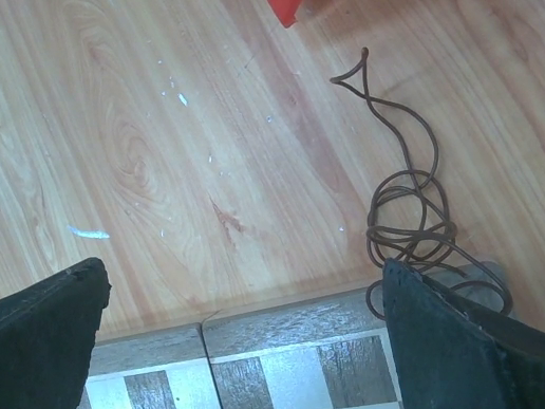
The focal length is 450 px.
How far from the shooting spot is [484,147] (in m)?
0.208

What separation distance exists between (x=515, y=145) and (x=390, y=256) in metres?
0.075

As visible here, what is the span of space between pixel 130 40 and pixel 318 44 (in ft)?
0.379

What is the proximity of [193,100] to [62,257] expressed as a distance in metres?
0.138

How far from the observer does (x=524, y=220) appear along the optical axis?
0.668 ft

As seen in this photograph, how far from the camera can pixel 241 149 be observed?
24.8cm

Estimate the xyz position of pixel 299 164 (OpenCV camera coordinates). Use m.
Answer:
(0.014, -0.021, 0.238)

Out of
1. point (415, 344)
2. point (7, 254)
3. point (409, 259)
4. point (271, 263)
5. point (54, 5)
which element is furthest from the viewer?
point (7, 254)

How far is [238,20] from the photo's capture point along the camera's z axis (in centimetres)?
24.6

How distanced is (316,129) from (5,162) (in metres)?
0.221

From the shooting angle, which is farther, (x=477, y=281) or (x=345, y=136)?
(x=345, y=136)

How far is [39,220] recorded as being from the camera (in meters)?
0.300

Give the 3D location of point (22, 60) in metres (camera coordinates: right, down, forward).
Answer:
(-0.168, -0.096, 0.299)

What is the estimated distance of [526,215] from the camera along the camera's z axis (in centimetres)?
20.3

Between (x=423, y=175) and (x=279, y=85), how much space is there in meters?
0.086

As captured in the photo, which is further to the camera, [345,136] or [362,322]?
[345,136]

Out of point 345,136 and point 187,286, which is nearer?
point 345,136

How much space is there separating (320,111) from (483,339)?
6.62 inches

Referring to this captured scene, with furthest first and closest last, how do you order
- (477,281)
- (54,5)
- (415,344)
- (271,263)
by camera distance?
(54,5) > (271,263) > (477,281) > (415,344)

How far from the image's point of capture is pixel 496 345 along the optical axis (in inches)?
3.08

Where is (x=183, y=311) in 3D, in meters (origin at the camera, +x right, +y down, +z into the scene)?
(-0.053, 0.063, 0.266)

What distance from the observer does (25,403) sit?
96mm

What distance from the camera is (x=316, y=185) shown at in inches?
9.25
